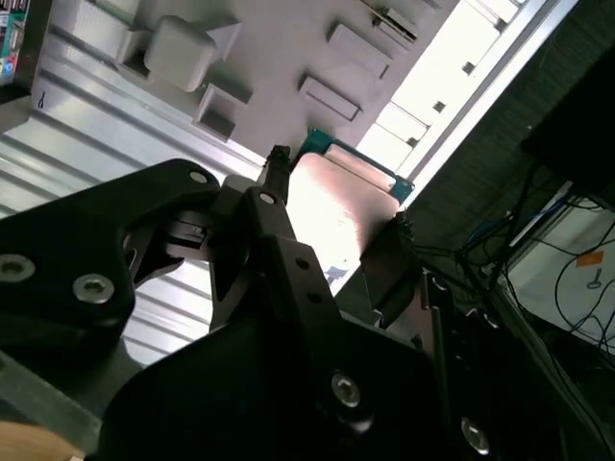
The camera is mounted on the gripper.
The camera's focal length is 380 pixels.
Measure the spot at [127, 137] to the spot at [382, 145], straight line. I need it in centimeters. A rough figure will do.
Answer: 25
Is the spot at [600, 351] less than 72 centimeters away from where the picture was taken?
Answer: no
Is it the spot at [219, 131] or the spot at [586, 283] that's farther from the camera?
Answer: spot at [586, 283]
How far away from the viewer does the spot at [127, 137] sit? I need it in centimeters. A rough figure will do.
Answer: 36
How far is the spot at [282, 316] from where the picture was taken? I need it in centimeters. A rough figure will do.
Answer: 7
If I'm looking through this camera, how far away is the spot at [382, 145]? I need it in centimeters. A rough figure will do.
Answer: 37
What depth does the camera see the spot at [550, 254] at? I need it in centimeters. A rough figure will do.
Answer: 130
